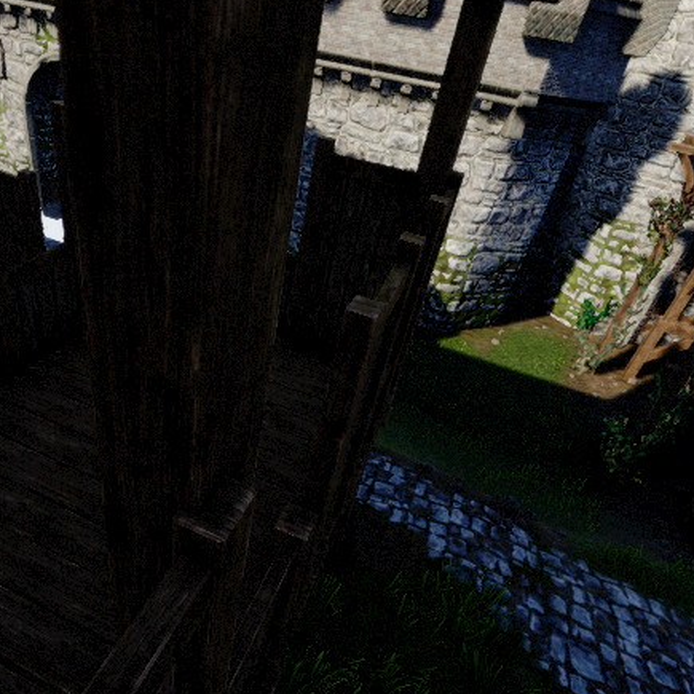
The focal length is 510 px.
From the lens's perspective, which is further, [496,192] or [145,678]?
[496,192]

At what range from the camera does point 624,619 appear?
764 centimetres

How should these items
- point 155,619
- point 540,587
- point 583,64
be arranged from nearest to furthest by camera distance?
point 155,619
point 540,587
point 583,64

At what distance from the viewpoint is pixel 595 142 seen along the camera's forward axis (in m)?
21.5

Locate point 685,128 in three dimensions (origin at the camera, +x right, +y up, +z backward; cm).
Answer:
(1128, 735, -1894)

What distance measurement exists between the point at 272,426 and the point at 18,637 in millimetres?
2447

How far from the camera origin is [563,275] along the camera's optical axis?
75.9 feet

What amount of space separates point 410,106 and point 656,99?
904cm

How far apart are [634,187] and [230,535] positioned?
2286cm

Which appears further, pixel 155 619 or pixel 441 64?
pixel 441 64

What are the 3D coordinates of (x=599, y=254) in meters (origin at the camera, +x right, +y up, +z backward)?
(9.84, 3.62, -21.68)

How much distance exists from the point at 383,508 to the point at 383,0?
14383 millimetres

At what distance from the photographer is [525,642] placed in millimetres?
6595

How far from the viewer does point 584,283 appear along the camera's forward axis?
73.2 feet

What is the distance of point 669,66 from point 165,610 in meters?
23.5

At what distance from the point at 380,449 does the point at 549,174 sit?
13.1m

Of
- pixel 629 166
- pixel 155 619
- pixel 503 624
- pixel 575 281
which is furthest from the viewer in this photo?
pixel 575 281

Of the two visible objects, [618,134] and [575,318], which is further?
[575,318]

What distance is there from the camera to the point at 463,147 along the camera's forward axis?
17.3 meters

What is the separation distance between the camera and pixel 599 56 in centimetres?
1603

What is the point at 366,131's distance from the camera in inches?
702

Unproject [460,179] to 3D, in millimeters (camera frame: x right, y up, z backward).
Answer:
(896, 1365, -4371)

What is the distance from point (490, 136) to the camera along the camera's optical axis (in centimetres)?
1690
